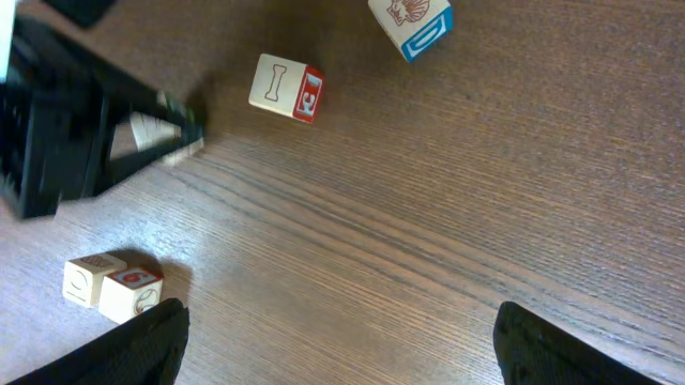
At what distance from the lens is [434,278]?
0.21 m

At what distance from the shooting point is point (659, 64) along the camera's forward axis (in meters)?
0.17

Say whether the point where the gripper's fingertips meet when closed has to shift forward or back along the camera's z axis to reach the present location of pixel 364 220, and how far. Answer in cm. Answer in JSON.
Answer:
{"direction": "forward", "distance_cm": 12.3}

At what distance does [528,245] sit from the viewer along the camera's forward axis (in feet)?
0.62

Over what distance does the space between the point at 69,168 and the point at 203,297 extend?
142 millimetres

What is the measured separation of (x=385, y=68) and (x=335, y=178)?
0.241 ft

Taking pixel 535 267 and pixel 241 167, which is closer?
pixel 535 267

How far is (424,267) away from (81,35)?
0.33m

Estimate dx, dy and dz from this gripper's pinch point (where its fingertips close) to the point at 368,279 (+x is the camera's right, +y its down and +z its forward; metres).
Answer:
(0.019, 0.021, 0.125)

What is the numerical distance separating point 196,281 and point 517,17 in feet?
0.90

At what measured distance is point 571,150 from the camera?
180 mm

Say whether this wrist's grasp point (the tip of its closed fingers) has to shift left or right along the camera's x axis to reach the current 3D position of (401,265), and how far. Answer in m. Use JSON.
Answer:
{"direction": "right", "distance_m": 0.038}

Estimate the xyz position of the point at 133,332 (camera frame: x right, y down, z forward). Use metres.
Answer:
(-0.043, 0.030, 0.072)

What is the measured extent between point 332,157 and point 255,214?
0.07m

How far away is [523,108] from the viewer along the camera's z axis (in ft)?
0.61

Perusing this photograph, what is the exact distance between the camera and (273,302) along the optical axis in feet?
0.80

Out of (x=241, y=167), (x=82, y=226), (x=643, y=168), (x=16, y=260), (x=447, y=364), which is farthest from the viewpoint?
(x=16, y=260)

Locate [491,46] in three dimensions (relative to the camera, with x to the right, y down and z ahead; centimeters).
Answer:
(8.4, -8.0, 18.9)

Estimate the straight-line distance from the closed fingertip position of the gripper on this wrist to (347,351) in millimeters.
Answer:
150

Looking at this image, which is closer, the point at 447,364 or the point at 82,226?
the point at 447,364

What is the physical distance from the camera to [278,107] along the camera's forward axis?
7.83 inches

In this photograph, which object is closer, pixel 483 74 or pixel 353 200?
pixel 483 74

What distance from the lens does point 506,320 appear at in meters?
0.09

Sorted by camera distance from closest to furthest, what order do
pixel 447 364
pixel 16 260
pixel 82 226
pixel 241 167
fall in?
1. pixel 447 364
2. pixel 241 167
3. pixel 82 226
4. pixel 16 260

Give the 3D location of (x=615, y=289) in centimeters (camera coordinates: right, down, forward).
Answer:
(14.2, 5.0, 17.6)

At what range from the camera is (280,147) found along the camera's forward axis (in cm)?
23.4

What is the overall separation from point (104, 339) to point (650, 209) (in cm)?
22.6
